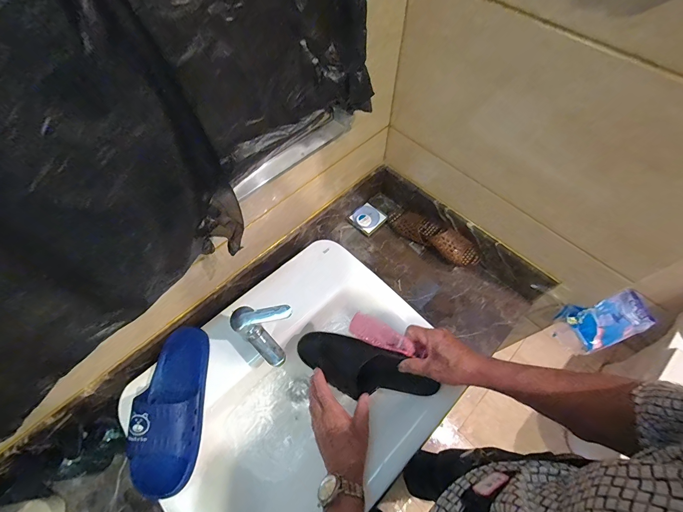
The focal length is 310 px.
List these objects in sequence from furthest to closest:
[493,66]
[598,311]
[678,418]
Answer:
[598,311], [493,66], [678,418]

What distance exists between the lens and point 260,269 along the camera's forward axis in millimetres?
732

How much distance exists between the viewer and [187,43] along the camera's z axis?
32.5 centimetres

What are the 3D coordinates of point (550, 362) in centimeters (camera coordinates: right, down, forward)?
(93.0, 47.6, 139.7)

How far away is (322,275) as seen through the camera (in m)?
0.726

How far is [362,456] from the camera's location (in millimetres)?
489

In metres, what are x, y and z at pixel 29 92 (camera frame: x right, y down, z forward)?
(-0.244, -0.128, 0.245)

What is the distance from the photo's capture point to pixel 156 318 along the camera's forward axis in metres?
0.632

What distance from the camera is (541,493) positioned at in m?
0.298

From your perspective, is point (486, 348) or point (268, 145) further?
point (486, 348)

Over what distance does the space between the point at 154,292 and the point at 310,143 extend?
1.174 feet

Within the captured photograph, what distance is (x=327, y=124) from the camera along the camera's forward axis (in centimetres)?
58.1

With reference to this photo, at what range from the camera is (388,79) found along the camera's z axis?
0.681 m

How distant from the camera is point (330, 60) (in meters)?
0.431

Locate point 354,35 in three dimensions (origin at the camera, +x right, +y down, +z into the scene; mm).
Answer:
(17, -275, 392)

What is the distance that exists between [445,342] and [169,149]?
471mm

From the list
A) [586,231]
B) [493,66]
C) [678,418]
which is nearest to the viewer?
[678,418]

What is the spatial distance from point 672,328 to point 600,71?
125.5cm

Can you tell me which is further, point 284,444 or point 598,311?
point 598,311

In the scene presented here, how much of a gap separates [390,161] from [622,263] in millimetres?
543

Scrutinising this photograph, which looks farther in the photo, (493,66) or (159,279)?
(493,66)

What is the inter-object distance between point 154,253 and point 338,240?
1.752 feet

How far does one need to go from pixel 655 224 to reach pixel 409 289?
473mm
